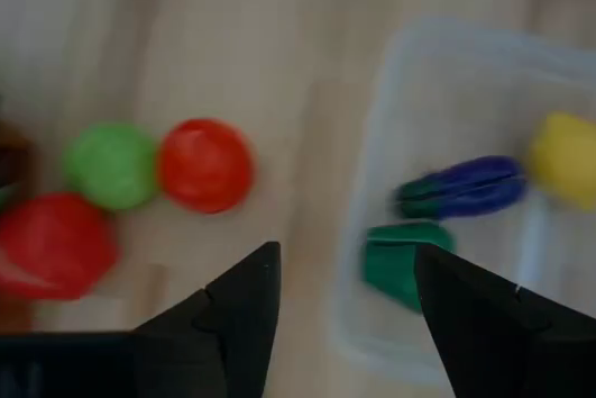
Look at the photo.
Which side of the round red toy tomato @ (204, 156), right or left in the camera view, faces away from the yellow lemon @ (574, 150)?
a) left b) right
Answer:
a
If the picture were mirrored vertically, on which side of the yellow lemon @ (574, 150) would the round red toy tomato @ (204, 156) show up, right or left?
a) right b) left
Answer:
b
